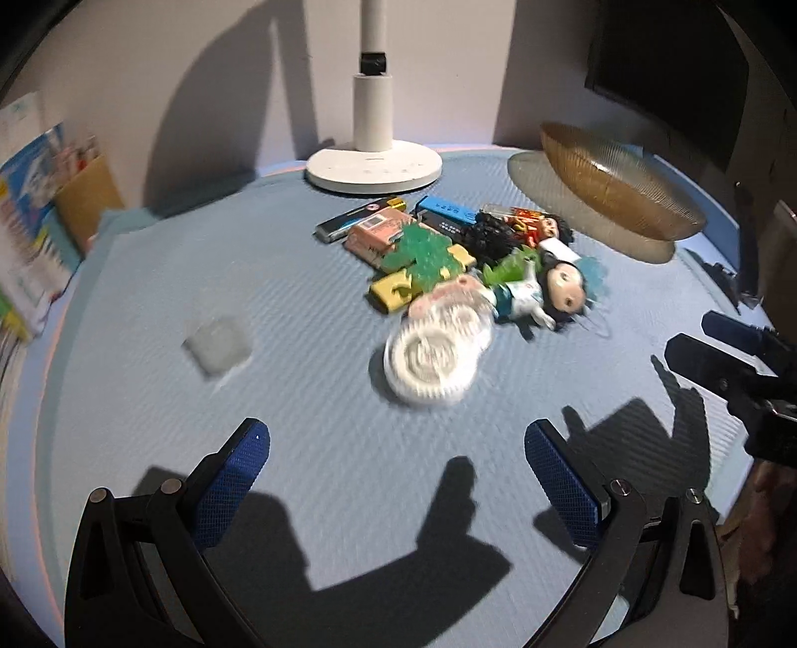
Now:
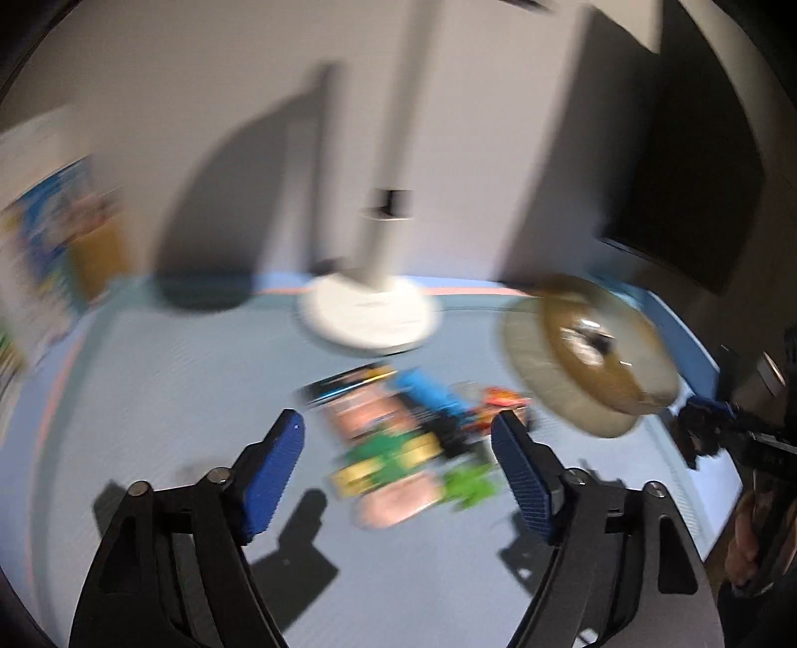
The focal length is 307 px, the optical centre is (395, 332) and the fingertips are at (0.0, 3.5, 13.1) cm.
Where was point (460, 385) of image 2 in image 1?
[482, 209]
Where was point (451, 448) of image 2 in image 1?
[491, 250]
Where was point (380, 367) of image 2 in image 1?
[395, 198]
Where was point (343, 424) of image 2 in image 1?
[371, 239]
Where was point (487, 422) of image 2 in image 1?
[521, 229]
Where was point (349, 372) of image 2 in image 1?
[365, 205]
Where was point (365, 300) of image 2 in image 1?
[365, 157]
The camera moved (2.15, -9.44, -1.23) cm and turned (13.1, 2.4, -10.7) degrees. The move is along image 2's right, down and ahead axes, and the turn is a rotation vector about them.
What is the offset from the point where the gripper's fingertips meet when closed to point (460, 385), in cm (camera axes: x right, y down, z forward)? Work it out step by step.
In image 1: (482, 209)
Lens distortion: too large to triangulate
Depth ≈ 31.4 cm
Right of the camera ≈ 6.8 cm
Down from the camera ≈ 5.5 cm
Offset = (right, down, depth) - fingertips = (6.8, 5.5, 31.4) - (0.0, 3.5, 13.1) = (6.8, 2.0, 18.3) cm
Would the fingertips close on that exact spot? no
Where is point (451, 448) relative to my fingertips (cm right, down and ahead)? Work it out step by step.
In image 1: (491, 250)
Lens distortion: too large to triangulate
Depth ≈ 23.9 cm
Right of the camera ≈ 4.7 cm
Down from the camera ≈ 9.6 cm
Offset = (right, down, depth) - fingertips = (4.7, 9.6, 23.9) - (0.0, 3.5, 13.1) = (4.7, 6.1, 10.8) cm
Would the fingertips close on that exact spot? no
